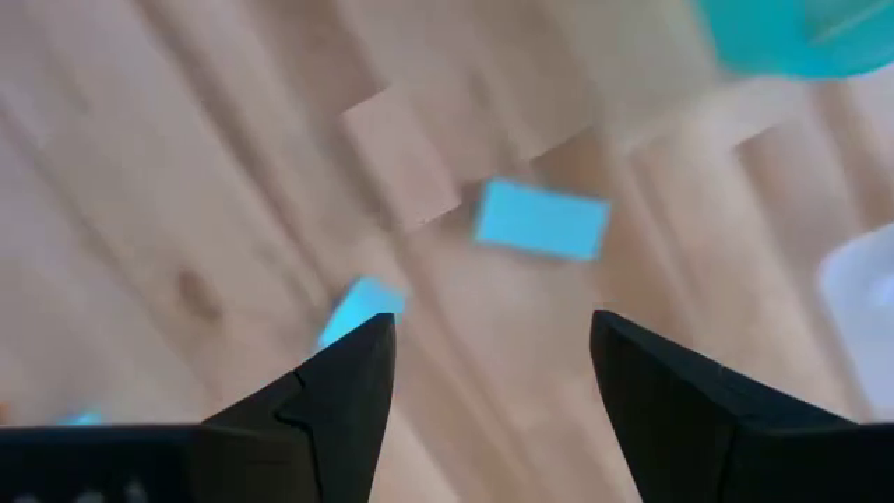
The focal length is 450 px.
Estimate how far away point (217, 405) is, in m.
0.269
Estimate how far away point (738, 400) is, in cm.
6.4
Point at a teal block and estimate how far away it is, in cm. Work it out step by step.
Pixel: (538, 221)
Edge pixels: (481, 208), (602, 235)
Apparent size = sqrt((602 - 481)^2 + (235 - 208)^2) = 124 px
Actual size: about 6.3 cm
Depth = focal length * actual size / apparent size = 450 * 6.3 / 124 = 22.9 cm
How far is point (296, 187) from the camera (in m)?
0.241
